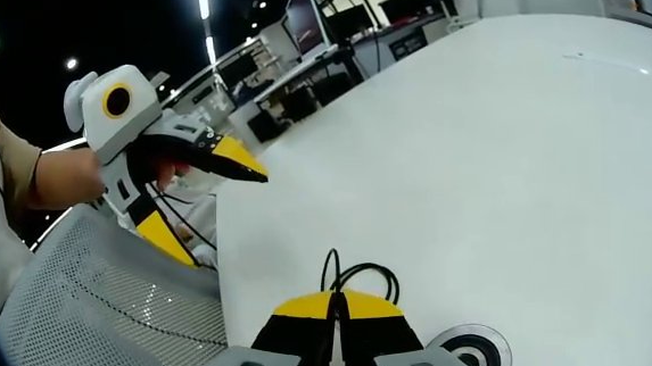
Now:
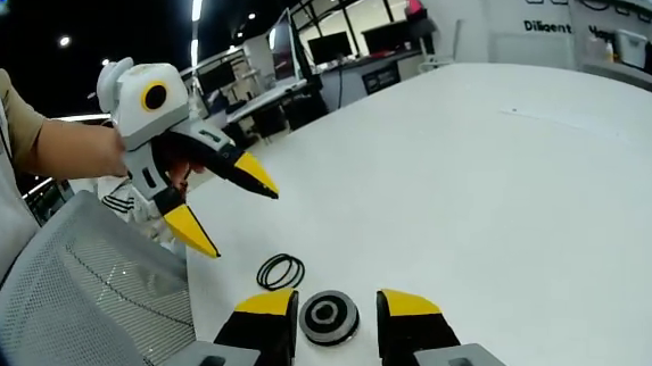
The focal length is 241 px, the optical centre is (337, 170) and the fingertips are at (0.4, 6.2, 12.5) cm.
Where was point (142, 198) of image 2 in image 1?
[118, 211]
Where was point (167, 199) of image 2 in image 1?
[140, 208]
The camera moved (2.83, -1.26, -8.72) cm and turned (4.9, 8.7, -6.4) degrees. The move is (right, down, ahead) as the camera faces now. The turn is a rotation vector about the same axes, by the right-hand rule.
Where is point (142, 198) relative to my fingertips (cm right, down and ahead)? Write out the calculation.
Match in image 1: (118, 211)
Lens distortion: too large to triangulate
Depth: about 14.5 cm
Right of the camera: about -15.5 cm
Down from the camera: about 2.2 cm
From the fingertips = (right, down, depth) - fingertips = (-15.5, 2.2, 14.5) - (0.4, 6.2, 12.5) = (-15.9, -4.0, 2.0) cm
Would the fingertips close on that exact spot? no
